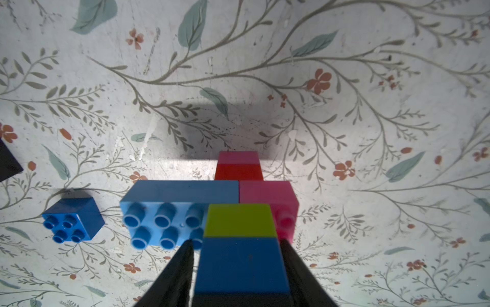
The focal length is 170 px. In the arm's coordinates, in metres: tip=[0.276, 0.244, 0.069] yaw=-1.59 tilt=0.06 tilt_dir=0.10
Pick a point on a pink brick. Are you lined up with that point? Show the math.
Pink brick: at (228, 157)
Where the gripper would land: (239, 181)
Offset right in the image ≈ -0.009 m
Offset up in the image ≈ 0.027 m
Image right, in the arm's axes = (cos(yaw), sin(yaw)) = (cos(-1.59), sin(-1.59)) = (-0.019, -1.000)
Image up, in the arm's axes = (-sin(yaw), cos(yaw)) = (1.000, -0.019)
Move = offset right × image right + offset up × image up = -0.009 × (-0.019, -1.000) + 0.027 × (1.000, -0.019) = (0.027, 0.008) m
Goal = tip + move = (0.276, 0.244) + (0.027, 0.008) = (0.303, 0.252) m
Length of the move = √(0.027² + 0.008²) = 0.028 m
Lined up (within 0.02 m)? 0.028 ≥ 0.02, so no
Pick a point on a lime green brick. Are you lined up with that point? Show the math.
Lime green brick: at (233, 220)
Where the gripper would land: (239, 181)
Offset right in the image ≈ -0.002 m
Offset up in the image ≈ 0.025 m, ignoring height (the point only appears below the landing spot because of the viewpoint)
Image right, in the arm's axes = (cos(yaw), sin(yaw)) = (cos(-1.59), sin(-1.59)) = (-0.019, -1.000)
Image up, in the arm's axes = (-sin(yaw), cos(yaw)) = (1.000, -0.019)
Move = offset right × image right + offset up × image up = -0.002 × (-0.019, -1.000) + 0.025 × (1.000, -0.019) = (0.025, 0.002) m
Goal = tip + move = (0.276, 0.244) + (0.025, 0.002) = (0.301, 0.246) m
Length of the move = √(0.025² + 0.002²) = 0.025 m
Lined up (within 0.02 m)? 0.025 ≥ 0.02, so no
